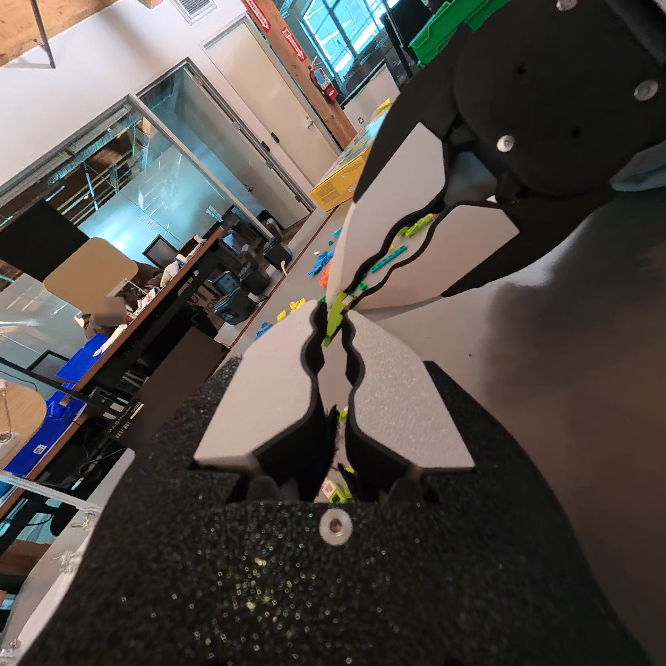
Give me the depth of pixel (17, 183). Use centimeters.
Depth: 273.8cm.
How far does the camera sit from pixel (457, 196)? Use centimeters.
Close to 14.2cm.
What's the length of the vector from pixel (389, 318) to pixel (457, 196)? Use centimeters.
Close to 12.8cm.
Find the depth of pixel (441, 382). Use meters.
Its depth is about 0.086m.
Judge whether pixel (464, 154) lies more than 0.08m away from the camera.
Yes.
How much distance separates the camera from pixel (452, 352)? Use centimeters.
18.7cm or so.
